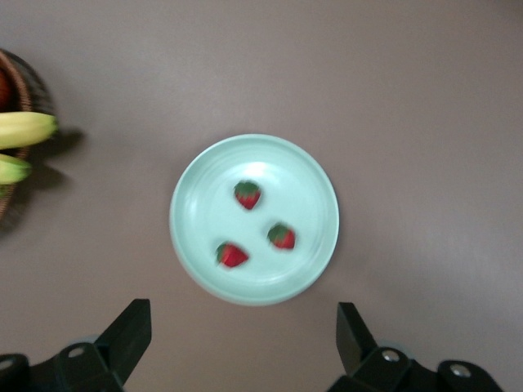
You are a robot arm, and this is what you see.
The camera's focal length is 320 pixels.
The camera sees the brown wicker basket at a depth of 37.6 centimetres.
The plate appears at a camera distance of 37.6 centimetres.
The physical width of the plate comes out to 20.0 centimetres.
